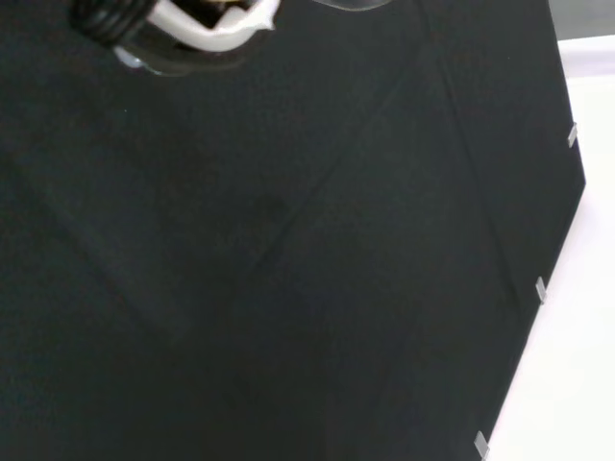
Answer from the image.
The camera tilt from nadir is 50 degrees.
